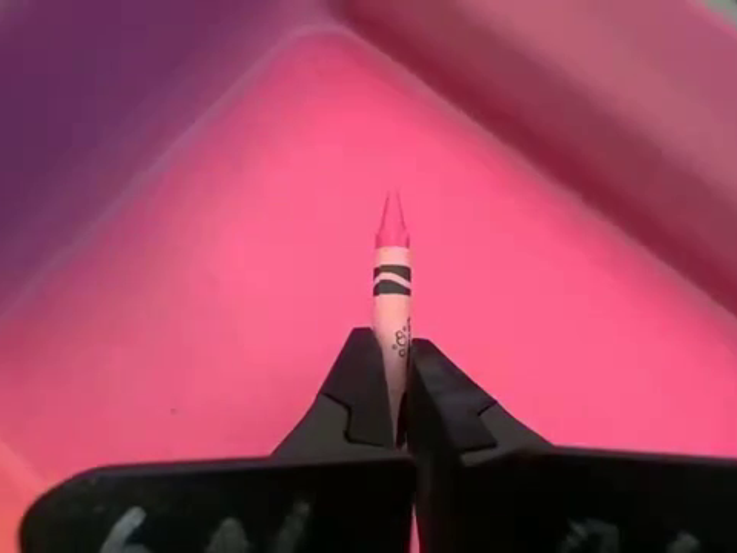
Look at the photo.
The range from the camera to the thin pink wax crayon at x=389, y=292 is 11 cm.
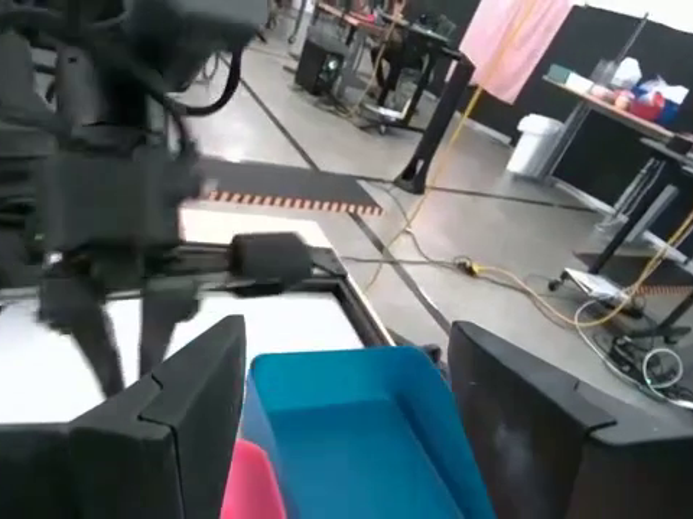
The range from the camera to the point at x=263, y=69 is 499 cm.
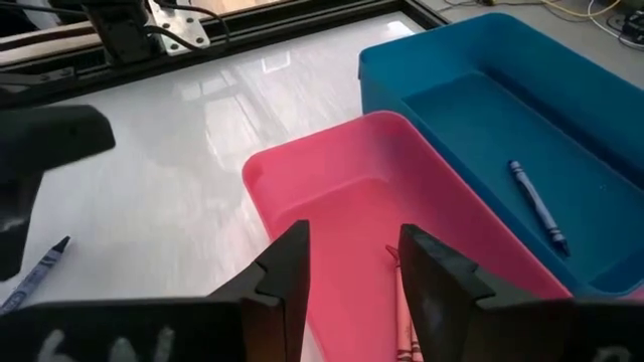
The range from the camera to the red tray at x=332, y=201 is 28 cm.
